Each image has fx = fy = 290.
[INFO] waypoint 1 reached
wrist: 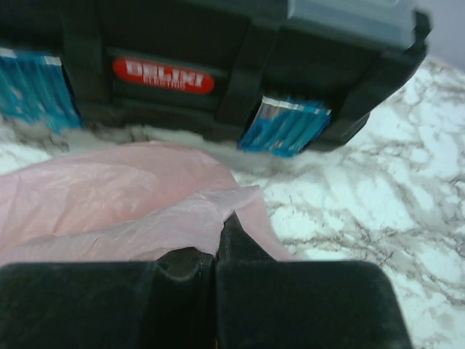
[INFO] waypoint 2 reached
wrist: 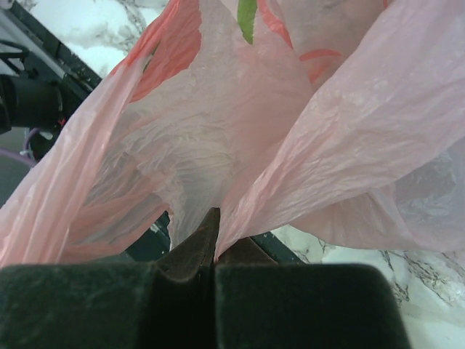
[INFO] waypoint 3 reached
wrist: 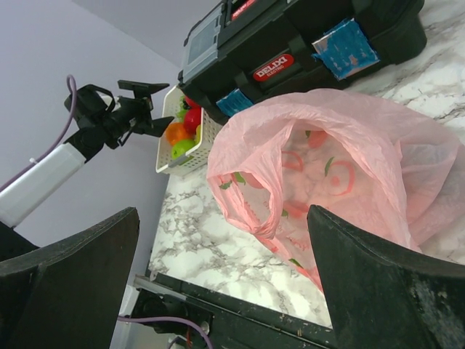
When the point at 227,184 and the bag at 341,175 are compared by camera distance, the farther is the bag at 341,175.
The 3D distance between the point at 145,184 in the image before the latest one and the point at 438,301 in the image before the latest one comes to 230 millimetres.
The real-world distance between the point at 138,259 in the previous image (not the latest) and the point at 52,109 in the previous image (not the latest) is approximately 224 millimetres.
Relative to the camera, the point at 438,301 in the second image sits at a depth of 213 millimetres.
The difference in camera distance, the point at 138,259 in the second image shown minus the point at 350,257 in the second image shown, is 111 millimetres.
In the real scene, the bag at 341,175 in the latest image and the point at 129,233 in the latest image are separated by 418 millimetres, point to point.
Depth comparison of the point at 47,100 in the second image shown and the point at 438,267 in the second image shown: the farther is the point at 47,100 in the second image shown.
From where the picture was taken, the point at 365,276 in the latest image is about 86 millimetres away.
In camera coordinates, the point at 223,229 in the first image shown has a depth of 109 millimetres.
